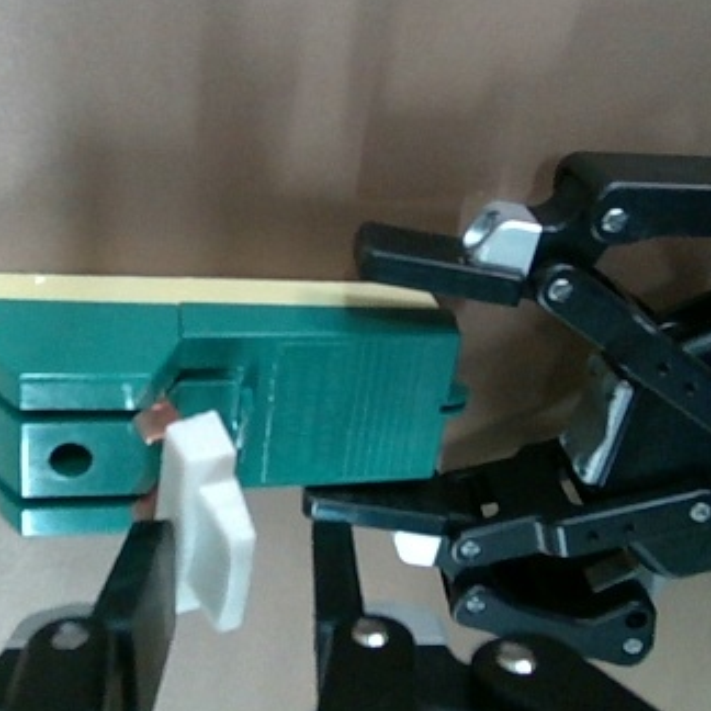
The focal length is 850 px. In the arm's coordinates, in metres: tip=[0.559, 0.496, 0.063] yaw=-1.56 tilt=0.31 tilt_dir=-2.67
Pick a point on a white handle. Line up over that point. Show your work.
White handle: pixel (207, 516)
Spot straight below the gripper: (239, 580)
Error right in the picture: about -0.006 m
Error up in the picture: about 0.020 m
Picture right, in the arm's axes = (cos(yaw), sin(yaw)) = (cos(-1.56), sin(-1.56)) = (0.011, -1.000)
Picture up, in the arm's axes = (-sin(yaw), cos(yaw)) = (1.000, 0.011)
Move = error right * picture right + error up * picture up = -0.006 * (0.011, -1.000) + 0.020 * (1.000, 0.011) = (0.020, 0.006) m
Target = tip + move = (0.559, 0.496) + (0.020, 0.006) = (0.579, 0.502) m
Length of the move = sqrt(0.020^2 + 0.006^2) = 0.021 m
Lined up to begin with (within 0.02 m)? 0.021 >= 0.02, so no
